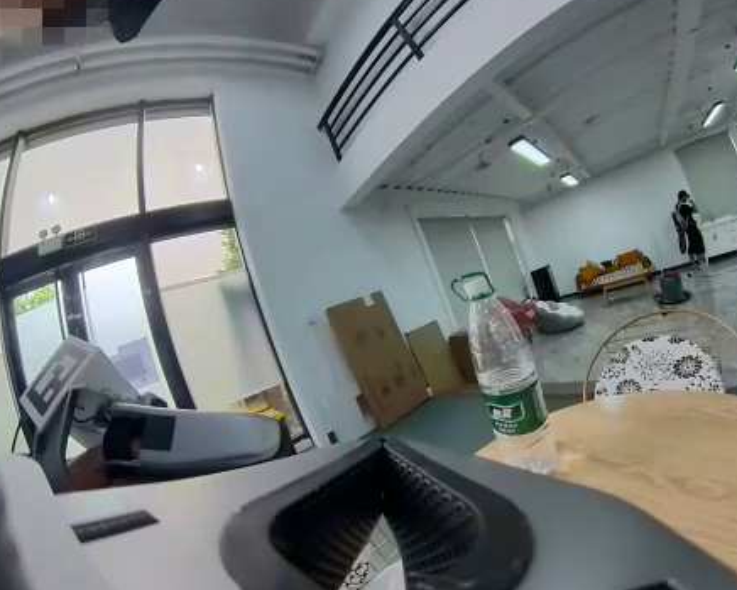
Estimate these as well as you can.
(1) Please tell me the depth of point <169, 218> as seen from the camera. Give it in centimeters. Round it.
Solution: ~217 cm
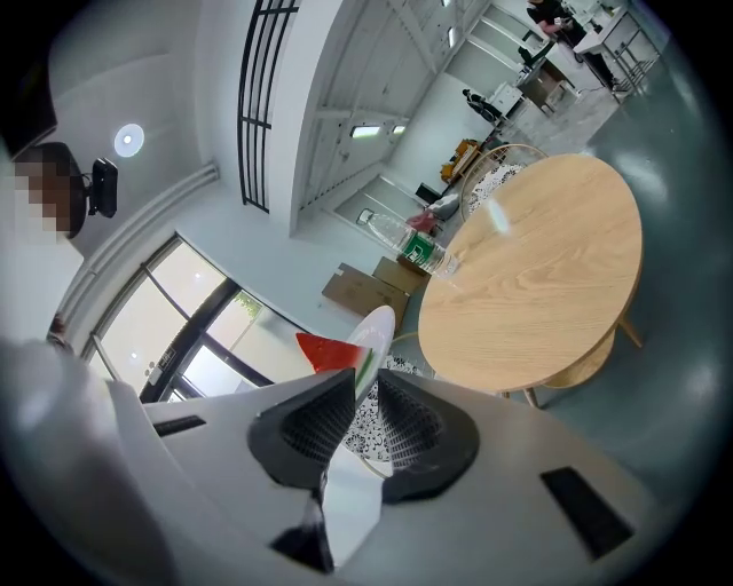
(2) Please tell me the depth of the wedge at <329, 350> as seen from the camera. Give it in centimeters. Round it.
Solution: ~15 cm
